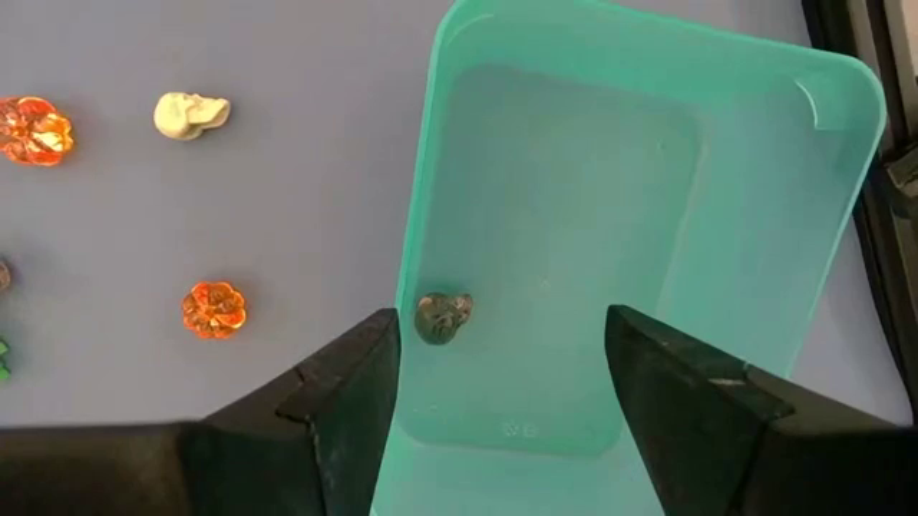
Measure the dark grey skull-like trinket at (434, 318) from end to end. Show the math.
Real span: about 2.3 cm
Endpoints: (413, 318), (468, 318)
Span in the image = 468 - 413 = 55 px
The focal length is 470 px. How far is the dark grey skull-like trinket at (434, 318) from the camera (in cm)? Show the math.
Depth = focal length * real span / span in the image = 470 * 2.3 / 55 = 19.7 cm
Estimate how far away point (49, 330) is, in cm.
18.6
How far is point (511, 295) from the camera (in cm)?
20.1
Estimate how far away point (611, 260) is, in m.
0.202
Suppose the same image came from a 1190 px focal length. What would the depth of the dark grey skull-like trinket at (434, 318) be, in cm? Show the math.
Depth = focal length * real span / span in the image = 1190 * 2.3 / 55 = 49.8 cm
